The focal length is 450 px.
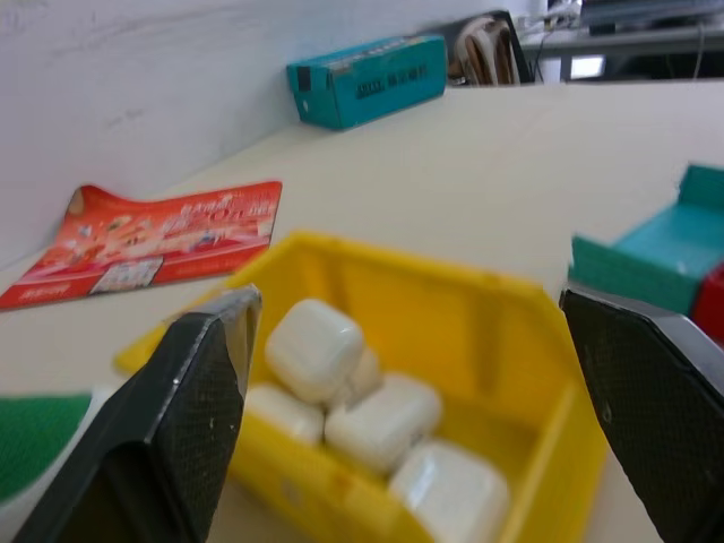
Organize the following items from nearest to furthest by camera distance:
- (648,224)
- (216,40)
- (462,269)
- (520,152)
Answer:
1. (462,269)
2. (648,224)
3. (520,152)
4. (216,40)

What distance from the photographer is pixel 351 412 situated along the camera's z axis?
209 millimetres

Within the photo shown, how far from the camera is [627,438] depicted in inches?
2.89

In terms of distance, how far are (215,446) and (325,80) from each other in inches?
28.24

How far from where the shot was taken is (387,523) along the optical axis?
12.4cm

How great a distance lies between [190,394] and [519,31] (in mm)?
1723

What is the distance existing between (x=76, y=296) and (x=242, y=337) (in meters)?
0.41

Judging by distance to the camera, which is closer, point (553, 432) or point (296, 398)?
point (553, 432)

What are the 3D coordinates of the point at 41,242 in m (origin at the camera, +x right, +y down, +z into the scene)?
(-0.390, -0.040, 0.538)

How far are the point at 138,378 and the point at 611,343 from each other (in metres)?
0.08

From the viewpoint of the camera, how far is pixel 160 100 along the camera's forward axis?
0.63 metres

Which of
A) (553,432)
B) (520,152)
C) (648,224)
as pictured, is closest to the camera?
(553,432)

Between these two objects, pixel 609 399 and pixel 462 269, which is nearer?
pixel 609 399

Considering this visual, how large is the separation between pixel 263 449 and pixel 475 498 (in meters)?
0.08

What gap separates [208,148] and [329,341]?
588mm

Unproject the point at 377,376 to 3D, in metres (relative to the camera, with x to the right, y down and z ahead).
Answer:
(0.009, 0.052, 0.228)

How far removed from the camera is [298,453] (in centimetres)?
14.5

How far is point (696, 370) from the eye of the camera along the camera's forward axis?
0.06 metres

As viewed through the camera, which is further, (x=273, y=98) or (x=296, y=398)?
(x=273, y=98)

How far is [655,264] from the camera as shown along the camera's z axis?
0.25 m

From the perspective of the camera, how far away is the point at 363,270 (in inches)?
9.33

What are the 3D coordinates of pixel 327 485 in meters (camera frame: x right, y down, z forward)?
(-0.010, 0.064, 0.135)

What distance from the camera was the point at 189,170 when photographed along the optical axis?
684 mm
